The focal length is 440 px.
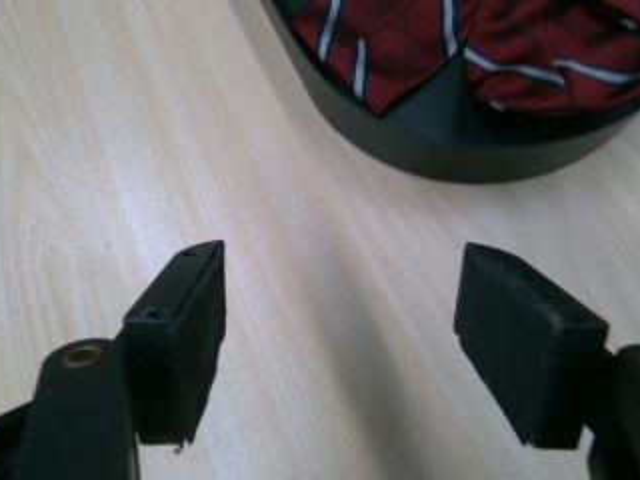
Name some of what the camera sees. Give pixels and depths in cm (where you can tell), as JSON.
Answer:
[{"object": "tray wall", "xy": [445, 163], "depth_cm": 15.8}, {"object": "tie", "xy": [485, 41]}]

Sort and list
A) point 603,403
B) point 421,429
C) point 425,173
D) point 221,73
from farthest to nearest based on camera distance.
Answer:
1. point 221,73
2. point 425,173
3. point 421,429
4. point 603,403

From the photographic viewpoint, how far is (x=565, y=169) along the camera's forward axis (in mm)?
172

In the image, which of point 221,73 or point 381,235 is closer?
point 381,235

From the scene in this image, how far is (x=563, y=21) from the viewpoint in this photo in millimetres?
173

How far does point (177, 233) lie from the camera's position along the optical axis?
0.576 ft

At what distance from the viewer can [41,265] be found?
175mm

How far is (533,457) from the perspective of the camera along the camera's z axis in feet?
0.479

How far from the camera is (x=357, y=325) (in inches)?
6.35

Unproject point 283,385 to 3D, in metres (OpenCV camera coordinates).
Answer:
(-0.014, 0.052, 0.157)

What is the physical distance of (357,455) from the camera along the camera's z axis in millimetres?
149

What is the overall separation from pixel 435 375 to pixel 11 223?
0.185 metres

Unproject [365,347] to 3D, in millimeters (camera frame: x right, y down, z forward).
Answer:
(16, 39, 159)

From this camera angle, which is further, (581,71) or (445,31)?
(445,31)

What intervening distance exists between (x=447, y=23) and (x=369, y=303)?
123mm

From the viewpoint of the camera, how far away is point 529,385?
7.5cm

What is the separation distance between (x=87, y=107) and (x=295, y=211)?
11.2 centimetres
